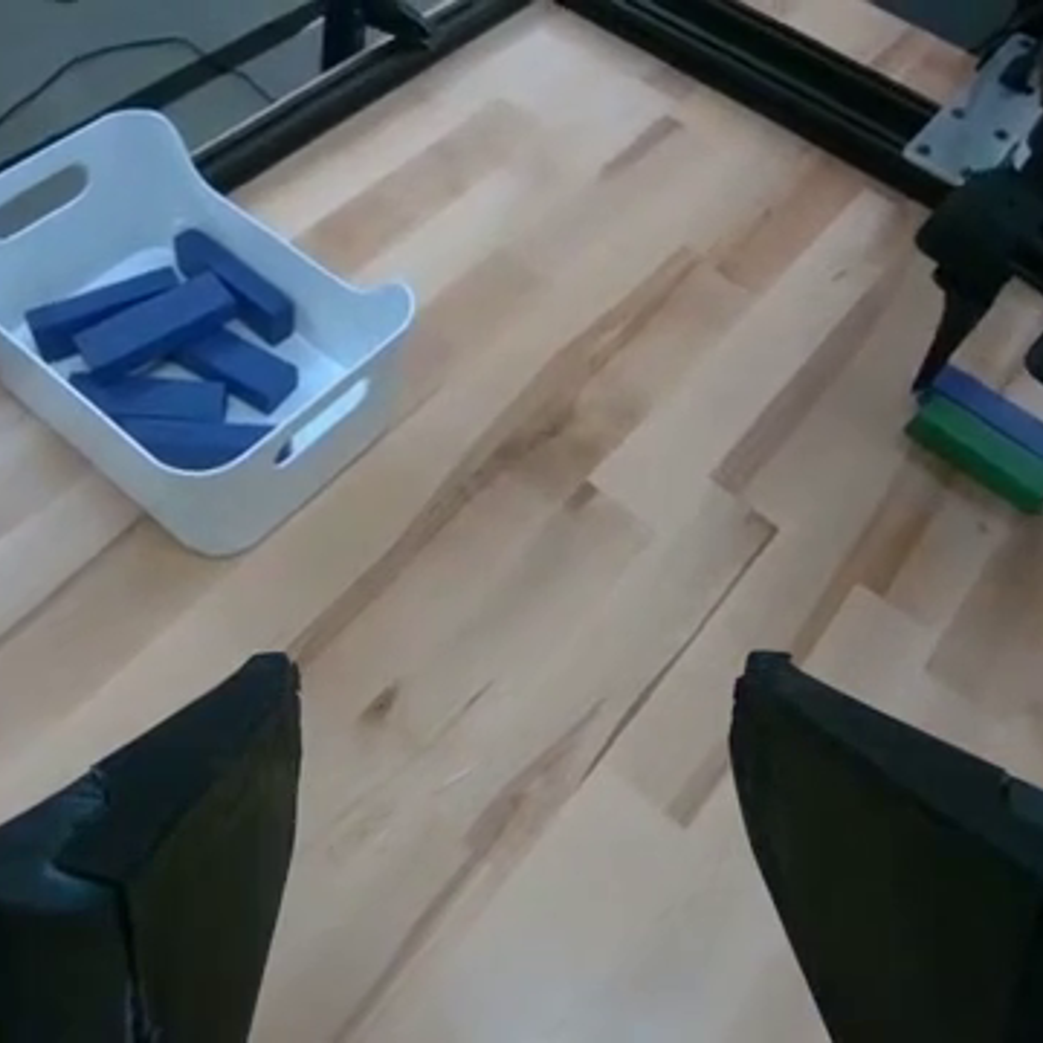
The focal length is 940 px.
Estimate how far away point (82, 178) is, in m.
0.465
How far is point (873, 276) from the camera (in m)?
0.554
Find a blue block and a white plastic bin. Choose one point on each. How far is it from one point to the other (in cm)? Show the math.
Blue block: pixel (267, 314), depth ≈ 46.8 cm
White plastic bin: pixel (114, 186), depth ≈ 46.9 cm
Offset in the image plane ≈ 10.1 cm
Depth offset = 46.9 - 46.8 = 0.1 cm
Straight-line distance = √(offset in the image plane² + depth offset²) = √(10.1² + 0.1²) = 10.1 cm
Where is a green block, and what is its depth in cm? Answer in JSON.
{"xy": [951, 433], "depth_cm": 47.9}
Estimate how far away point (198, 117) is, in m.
1.885
